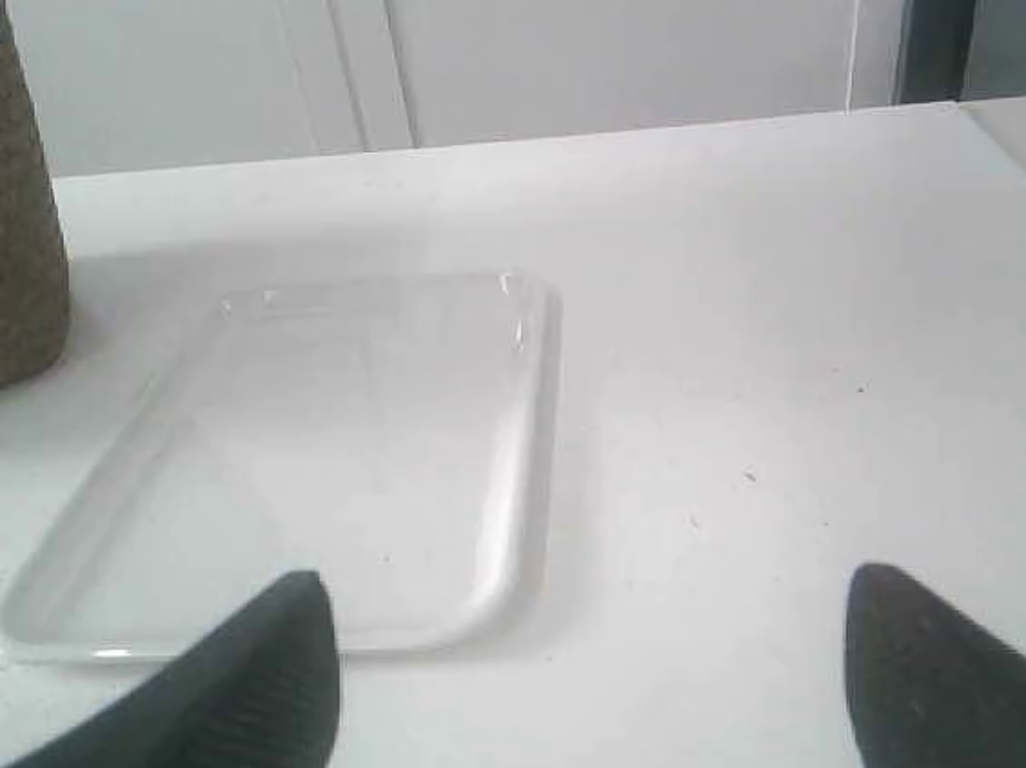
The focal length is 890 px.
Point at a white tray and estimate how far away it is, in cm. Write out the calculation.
Pixel: (329, 456)
Endpoints: (89, 472), (549, 463)
Apparent size = sqrt((549 - 89)**2 + (472 - 463)**2) = 460 px
Actual size ~ 20.2 cm
Depth = focal length * actual size / apparent size = 890 * 20.2 / 460 = 39.1 cm
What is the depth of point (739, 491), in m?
0.358
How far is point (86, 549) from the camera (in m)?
0.358
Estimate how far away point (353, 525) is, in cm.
35.8
